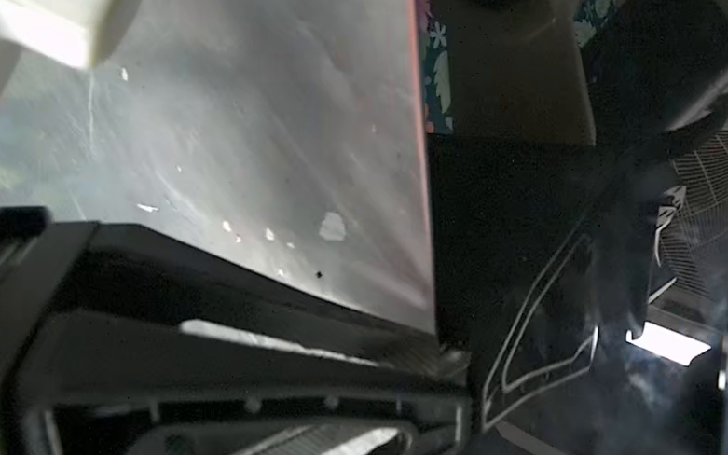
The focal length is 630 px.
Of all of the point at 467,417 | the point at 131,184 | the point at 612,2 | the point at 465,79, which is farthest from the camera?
the point at 131,184

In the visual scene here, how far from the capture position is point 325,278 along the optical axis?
0.20 meters

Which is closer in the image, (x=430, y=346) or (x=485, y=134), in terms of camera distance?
(x=485, y=134)

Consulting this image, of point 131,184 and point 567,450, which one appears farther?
point 131,184

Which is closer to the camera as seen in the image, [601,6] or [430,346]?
[601,6]

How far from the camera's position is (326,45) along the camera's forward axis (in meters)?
0.17

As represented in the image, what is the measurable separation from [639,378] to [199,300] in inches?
3.79

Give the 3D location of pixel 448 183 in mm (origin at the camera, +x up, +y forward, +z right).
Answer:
(9, 133, 19)

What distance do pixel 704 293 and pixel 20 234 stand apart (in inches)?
5.88

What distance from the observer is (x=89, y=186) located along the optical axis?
0.34 m

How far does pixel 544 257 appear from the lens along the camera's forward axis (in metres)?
0.12

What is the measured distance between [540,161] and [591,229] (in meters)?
0.02

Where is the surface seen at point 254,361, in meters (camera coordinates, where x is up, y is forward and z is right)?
(-0.023, 0.124, -0.018)

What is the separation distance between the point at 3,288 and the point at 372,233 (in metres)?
0.08

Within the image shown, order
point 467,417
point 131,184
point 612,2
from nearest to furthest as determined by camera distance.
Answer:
point 612,2
point 467,417
point 131,184

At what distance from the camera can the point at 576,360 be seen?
0.383 ft

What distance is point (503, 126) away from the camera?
0.384 ft

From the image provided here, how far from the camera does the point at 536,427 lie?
129mm

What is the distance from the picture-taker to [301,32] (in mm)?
176

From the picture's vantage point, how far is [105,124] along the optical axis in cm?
29.9

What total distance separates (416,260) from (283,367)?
0.172 feet

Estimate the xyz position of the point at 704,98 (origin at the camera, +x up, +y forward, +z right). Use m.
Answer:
(0.019, 0.085, 0.051)
